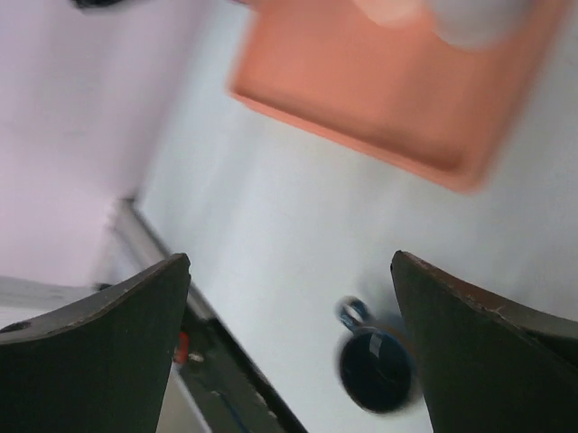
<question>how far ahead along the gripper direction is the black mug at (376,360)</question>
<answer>27 millimeters</answer>
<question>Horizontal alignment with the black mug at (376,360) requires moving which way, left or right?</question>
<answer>right</answer>
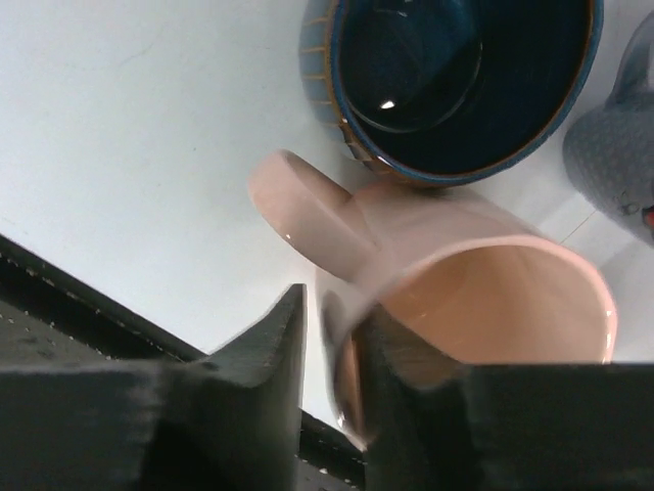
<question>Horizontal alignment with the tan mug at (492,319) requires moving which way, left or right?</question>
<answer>right</answer>
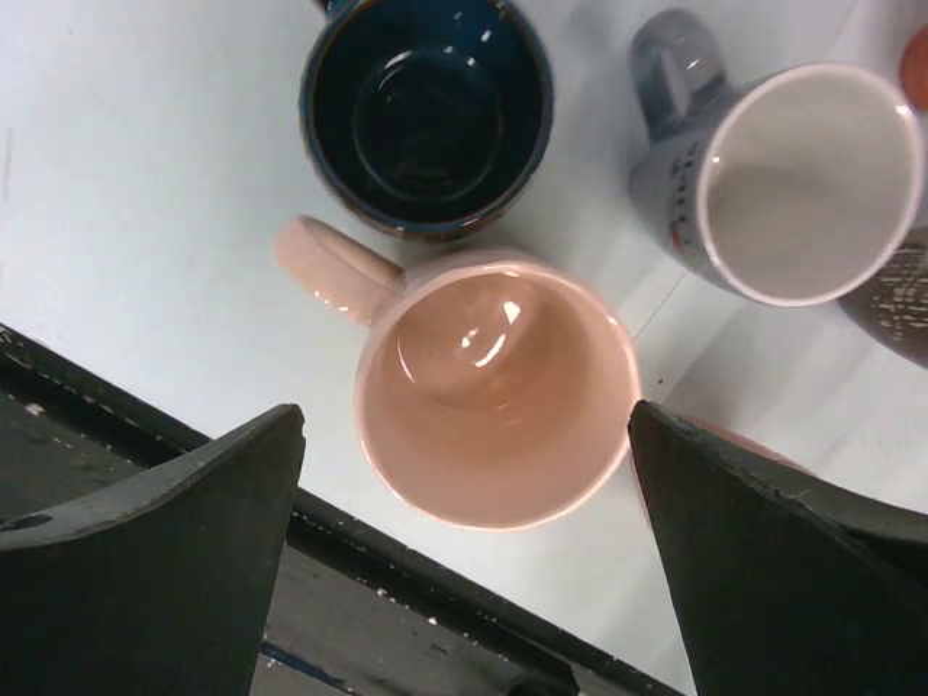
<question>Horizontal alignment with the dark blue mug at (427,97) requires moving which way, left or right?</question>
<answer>left</answer>
